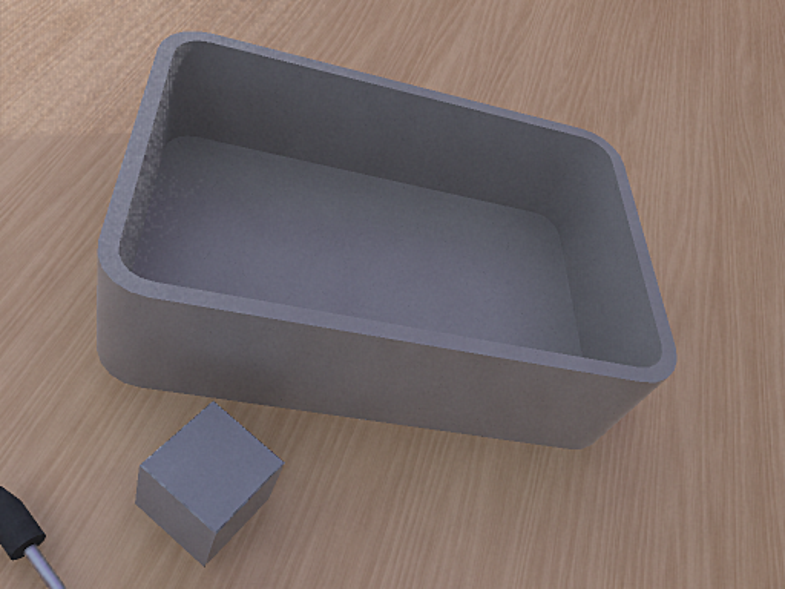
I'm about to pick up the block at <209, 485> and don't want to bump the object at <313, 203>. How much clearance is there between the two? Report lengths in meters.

0.017

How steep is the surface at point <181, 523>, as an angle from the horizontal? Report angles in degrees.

90

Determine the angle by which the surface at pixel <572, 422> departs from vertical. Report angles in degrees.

0

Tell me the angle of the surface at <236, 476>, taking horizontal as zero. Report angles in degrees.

0

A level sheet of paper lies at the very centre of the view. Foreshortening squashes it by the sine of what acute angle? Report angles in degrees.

49

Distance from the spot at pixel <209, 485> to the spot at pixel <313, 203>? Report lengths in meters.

0.153

